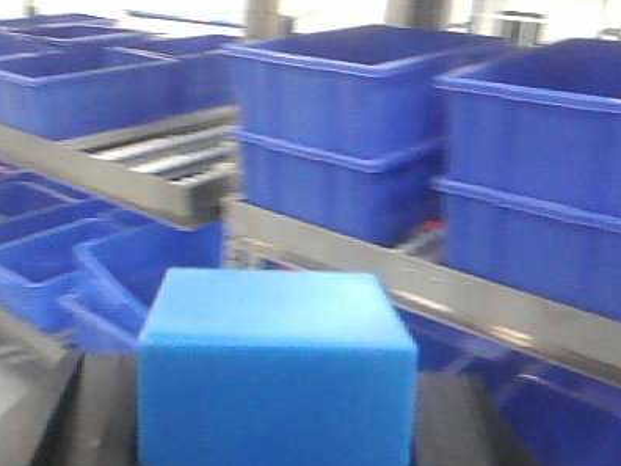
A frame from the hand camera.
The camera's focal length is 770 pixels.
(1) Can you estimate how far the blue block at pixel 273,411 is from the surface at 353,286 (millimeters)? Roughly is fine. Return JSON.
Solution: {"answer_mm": 26}
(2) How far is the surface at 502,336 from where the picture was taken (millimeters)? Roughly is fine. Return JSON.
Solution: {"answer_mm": 1184}
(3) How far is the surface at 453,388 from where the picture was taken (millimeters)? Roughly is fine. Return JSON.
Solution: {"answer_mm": 115}
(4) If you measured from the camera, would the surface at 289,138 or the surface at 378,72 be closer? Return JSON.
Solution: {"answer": "surface at 378,72"}
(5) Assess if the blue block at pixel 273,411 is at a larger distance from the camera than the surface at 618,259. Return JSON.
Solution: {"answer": false}
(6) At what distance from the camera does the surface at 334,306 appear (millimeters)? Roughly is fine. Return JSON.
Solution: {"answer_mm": 106}
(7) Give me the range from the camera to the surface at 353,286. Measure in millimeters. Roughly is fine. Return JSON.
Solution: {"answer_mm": 116}
